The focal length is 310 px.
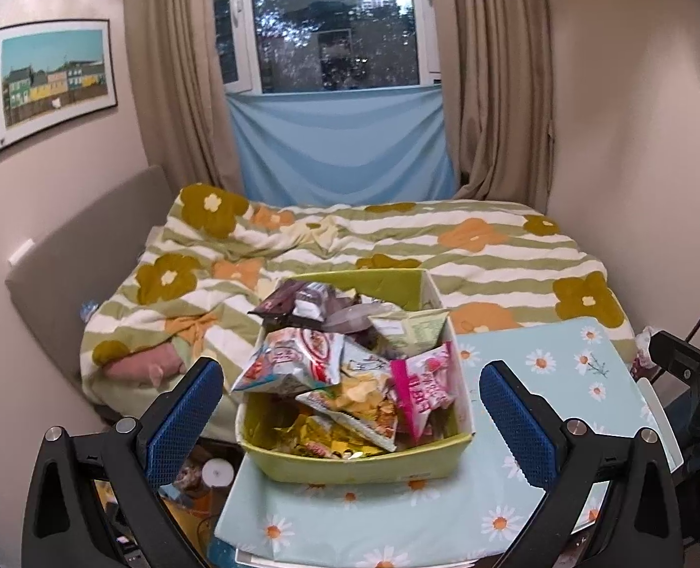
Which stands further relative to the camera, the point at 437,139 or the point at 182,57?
the point at 437,139

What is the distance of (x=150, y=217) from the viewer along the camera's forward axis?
1.21 meters

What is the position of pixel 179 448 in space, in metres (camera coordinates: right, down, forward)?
(-0.052, 0.051, 0.072)

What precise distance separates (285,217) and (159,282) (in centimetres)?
61.3

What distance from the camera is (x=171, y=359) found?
2.363ft

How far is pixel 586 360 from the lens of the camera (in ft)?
1.39

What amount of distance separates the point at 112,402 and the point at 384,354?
1.00 m

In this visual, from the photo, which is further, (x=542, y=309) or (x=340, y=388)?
(x=542, y=309)

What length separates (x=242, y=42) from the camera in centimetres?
114.1

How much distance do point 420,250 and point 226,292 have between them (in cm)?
68.9

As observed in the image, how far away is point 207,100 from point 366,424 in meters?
1.45

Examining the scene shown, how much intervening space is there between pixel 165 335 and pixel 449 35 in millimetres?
1633

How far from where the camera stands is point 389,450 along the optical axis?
0.29 m

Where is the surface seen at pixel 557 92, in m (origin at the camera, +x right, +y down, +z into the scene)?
(1.044, -0.950, 1.034)

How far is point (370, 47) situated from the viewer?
120.7 cm

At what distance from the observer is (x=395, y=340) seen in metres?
0.37

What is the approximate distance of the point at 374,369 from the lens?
13.24 inches

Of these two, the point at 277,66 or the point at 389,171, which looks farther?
the point at 389,171

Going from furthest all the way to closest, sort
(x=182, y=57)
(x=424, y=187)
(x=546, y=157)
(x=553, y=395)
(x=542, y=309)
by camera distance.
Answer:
1. (x=424, y=187)
2. (x=546, y=157)
3. (x=182, y=57)
4. (x=542, y=309)
5. (x=553, y=395)

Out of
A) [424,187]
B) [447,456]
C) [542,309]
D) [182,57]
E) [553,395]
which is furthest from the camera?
[424,187]

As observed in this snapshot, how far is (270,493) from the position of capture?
0.32 metres

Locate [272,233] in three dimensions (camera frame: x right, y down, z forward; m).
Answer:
(-0.305, -0.200, 1.168)

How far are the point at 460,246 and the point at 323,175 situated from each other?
899 mm
